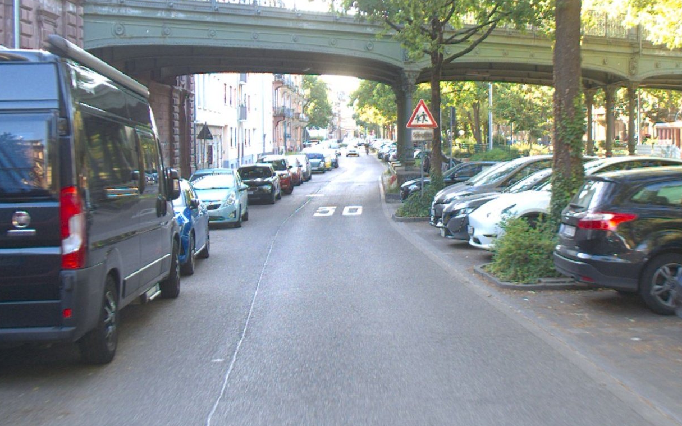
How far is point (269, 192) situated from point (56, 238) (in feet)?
88.5

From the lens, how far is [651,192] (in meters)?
10.8

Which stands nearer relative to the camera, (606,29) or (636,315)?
(636,315)

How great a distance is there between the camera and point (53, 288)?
6862 millimetres

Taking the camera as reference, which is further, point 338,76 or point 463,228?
point 338,76

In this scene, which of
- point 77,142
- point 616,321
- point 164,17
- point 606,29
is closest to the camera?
point 77,142

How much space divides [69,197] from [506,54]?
3263cm

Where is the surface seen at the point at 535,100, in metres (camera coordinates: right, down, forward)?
(13.69, -7.55, 63.21)

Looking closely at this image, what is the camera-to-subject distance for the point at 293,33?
31685mm

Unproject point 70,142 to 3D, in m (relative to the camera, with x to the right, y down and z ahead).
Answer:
(-2.03, -0.51, 6.84)

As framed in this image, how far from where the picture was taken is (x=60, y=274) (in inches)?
269

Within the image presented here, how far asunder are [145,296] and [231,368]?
9.50 feet

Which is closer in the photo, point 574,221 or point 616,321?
point 616,321

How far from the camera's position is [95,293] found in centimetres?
693

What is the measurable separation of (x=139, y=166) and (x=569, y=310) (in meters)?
4.72

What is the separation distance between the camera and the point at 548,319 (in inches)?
360

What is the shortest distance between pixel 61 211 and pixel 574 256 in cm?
555

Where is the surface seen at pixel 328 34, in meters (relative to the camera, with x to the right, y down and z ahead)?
(-0.45, -6.14, 32.52)

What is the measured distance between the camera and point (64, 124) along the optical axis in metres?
6.69

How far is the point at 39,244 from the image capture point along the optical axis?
22.3 feet

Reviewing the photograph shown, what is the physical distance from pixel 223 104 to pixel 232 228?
35784 mm

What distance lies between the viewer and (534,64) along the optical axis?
43.3 m

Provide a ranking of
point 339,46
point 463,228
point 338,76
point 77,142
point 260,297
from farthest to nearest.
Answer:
point 338,76 → point 339,46 → point 463,228 → point 260,297 → point 77,142
